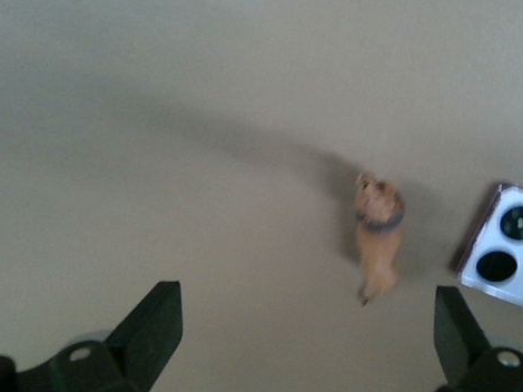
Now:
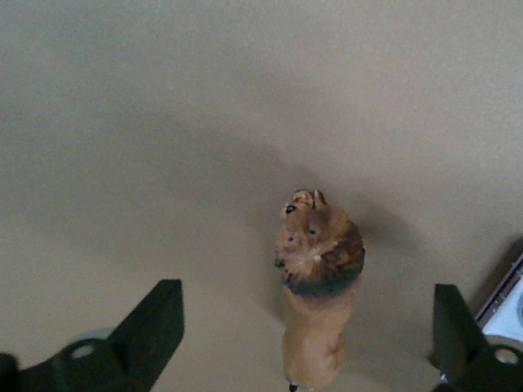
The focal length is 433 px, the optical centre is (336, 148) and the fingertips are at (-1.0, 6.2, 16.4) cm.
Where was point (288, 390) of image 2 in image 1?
[361, 304]
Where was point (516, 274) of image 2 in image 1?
[494, 205]
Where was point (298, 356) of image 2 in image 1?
[374, 270]
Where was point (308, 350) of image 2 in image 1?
[379, 265]
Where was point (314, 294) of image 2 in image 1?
[380, 231]
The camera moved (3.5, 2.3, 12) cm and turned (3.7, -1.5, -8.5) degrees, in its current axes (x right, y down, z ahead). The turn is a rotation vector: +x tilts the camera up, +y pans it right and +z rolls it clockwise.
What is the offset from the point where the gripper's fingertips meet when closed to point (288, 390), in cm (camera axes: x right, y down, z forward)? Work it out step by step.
Match in image 1: (361, 304)
Lens distortion: small
Without the rotation = (361, 304) rotated by (-3.7, 1.5, 8.5) degrees = (347, 339)
Disparity in x = 347 - 288 = 59 px
Pixels from centre = 347 - 336 = 11 px
Depth = (focal length * move right - pixels from centre * move ahead) / disparity = (433 * 3.5 - 11 * 12) / 59 = (1515.5 - 132) / 59 = 1383.5 / 59 = 23.4 cm
Right of the camera = (x - centre x) * depth / focal length = (288 - 336) * 23.4 / 433 = -2.6 cm
Down from the camera = (y - centre y) * depth / focal length = (390 - 148) * 23.4 / 433 = 13.1 cm
Offset = (right, down, depth) - fingertips = (-2.6, 13.1, 23.4) - (-1.0, 6.2, 16.4) = (-1.6, 6.9, 7.0) cm
Is that point where the fingertips would close? no
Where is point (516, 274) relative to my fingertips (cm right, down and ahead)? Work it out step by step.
Match in image 1: (494, 205)
Lens distortion: small
Without the rotation = (494, 205) rotated by (-3.7, 1.5, 8.5) degrees = (496, 259)
Disparity in x = 496 - 516 = -20 px
Pixels from centre = 496 - 336 = 160 px
Depth = (focal length * move right - pixels from centre * move ahead) / disparity = (433 * 3.5 - 160 * 12) / (-20) = (1515.5 - 1920) / (-20) = -404.5 / (-20) = 20.2 cm
Right of the camera = (x - centre x) * depth / focal length = (516 - 336) * 20.2 / 433 = 8.4 cm
Down from the camera = (y - centre y) * depth / focal length = (274 - 148) * 20.2 / 433 = 5.9 cm
Offset = (right, down, depth) - fingertips = (8.4, 5.9, 20.2) - (-1.0, 6.2, 16.4) = (9.4, -0.3, 3.8) cm
Is that point where the fingertips would close? no
